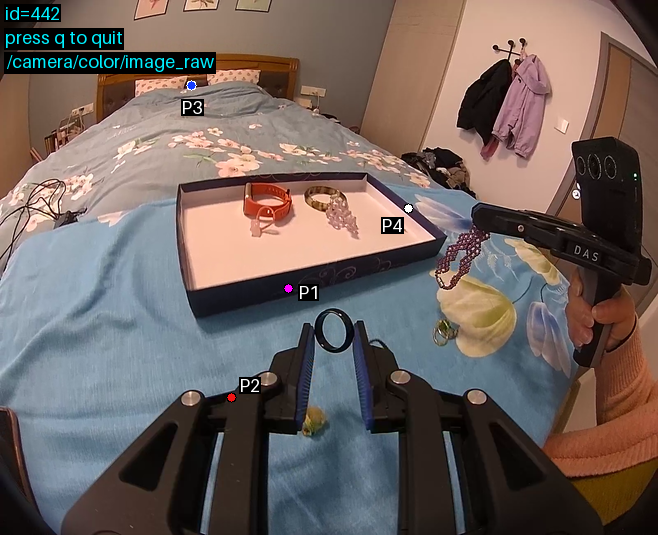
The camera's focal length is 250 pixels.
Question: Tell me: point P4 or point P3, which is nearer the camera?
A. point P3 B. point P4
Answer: B

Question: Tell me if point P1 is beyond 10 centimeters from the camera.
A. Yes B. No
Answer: A

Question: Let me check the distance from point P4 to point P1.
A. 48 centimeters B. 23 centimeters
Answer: B

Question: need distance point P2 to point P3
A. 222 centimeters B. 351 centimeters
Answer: A

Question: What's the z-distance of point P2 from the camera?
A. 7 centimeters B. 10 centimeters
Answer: A

